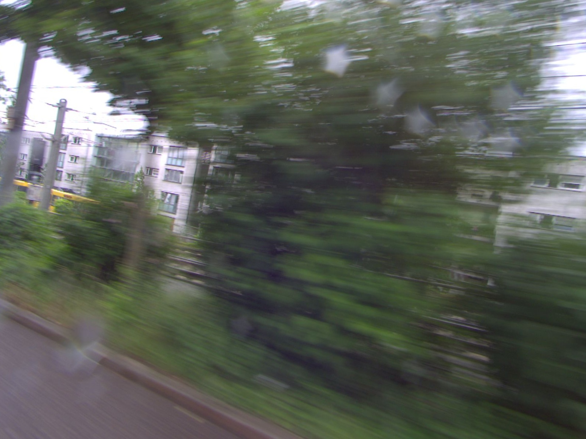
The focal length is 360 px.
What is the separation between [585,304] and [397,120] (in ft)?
4.91

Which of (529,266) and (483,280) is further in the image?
(483,280)

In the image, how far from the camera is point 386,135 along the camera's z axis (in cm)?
234

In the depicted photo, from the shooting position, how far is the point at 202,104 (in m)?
3.14

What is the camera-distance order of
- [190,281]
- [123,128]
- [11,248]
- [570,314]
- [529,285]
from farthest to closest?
[190,281], [11,248], [123,128], [529,285], [570,314]

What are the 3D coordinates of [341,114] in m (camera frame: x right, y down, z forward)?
(0.31, -0.64, 2.31)

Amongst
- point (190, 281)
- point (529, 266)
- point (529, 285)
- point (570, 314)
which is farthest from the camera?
point (190, 281)

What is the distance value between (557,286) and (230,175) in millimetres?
2960

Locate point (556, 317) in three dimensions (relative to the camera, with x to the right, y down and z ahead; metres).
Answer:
(1.63, 0.58, 2.21)

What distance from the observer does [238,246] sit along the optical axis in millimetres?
3487

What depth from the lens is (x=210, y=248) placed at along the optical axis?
4208mm

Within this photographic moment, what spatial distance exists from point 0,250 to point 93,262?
2253mm

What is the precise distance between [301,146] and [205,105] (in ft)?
3.32

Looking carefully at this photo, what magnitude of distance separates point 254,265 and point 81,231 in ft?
9.88

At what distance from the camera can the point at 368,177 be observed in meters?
2.58

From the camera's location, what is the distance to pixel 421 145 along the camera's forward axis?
230 cm

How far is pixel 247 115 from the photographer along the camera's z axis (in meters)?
3.10

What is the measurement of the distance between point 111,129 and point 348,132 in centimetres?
5725

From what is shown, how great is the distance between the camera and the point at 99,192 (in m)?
5.53

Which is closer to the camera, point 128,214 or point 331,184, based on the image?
point 331,184

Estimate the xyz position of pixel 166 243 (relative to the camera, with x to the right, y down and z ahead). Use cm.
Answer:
(-198, 36, 568)

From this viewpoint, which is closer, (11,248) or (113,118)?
(113,118)

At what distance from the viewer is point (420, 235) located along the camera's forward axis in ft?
7.53
